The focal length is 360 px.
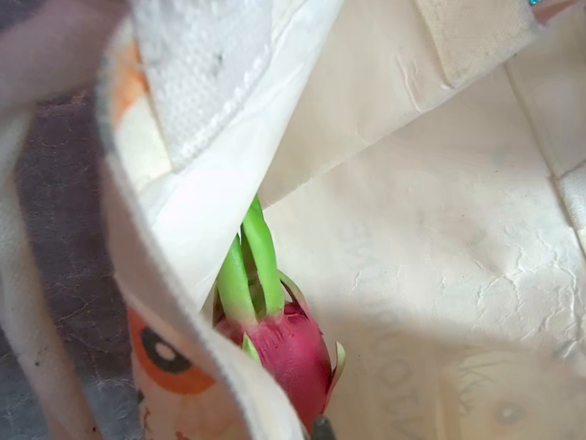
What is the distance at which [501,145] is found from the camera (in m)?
0.212

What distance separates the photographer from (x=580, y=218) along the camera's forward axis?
0.199 meters

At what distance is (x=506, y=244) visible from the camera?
0.234 meters

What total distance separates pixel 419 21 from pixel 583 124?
120mm

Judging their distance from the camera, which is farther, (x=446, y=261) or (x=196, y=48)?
(x=446, y=261)

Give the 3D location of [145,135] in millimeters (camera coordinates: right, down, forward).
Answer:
(-26, -14, 64)

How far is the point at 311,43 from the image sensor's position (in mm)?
105

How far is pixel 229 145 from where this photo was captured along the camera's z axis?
0.088 metres

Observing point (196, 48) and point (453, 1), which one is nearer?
point (196, 48)

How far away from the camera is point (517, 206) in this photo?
22.0cm

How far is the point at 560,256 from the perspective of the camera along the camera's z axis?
217mm

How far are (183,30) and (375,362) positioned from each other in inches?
11.00

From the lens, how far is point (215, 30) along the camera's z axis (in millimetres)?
65

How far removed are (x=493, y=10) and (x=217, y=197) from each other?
9.7 cm

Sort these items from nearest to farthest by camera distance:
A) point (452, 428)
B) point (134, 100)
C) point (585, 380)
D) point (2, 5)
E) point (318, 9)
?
point (134, 100) < point (318, 9) < point (585, 380) < point (452, 428) < point (2, 5)

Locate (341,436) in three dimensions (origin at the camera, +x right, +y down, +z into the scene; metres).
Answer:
(0.039, 0.159, 0.276)

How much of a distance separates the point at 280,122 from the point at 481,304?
8.50 inches

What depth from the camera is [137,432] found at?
0.252 m

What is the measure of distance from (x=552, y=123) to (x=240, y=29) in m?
0.187

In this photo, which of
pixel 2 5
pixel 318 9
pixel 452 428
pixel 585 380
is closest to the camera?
pixel 318 9

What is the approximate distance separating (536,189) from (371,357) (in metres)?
0.166

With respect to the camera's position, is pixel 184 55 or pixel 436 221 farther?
pixel 436 221

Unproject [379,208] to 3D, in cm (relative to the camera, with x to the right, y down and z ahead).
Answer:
(6.7, -0.8, 27.8)
